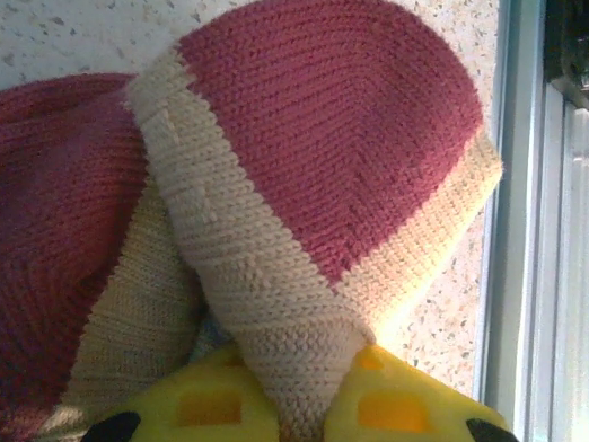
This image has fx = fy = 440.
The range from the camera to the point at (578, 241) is 11 in.
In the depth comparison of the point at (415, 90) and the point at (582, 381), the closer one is the point at (415, 90).
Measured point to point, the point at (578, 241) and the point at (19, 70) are 12 in apart.
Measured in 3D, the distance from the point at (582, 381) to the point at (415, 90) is 11 in.
